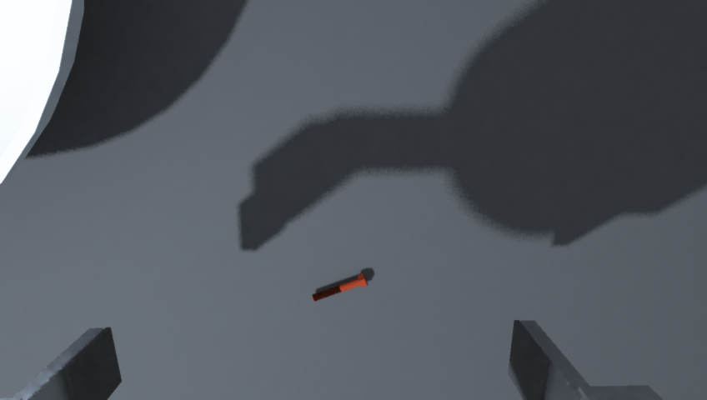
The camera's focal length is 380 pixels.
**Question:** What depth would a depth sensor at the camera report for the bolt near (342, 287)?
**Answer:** 143 mm.

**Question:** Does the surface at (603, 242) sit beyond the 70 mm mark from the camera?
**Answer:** Yes.

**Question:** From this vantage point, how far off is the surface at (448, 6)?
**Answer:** 125 mm.

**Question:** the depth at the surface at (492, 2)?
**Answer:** 125 mm.

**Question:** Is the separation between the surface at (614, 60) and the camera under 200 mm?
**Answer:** Yes.

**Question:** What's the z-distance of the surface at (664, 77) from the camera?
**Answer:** 131 mm.

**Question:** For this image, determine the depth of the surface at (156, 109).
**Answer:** 131 mm.

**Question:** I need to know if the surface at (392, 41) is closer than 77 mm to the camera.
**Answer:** No.

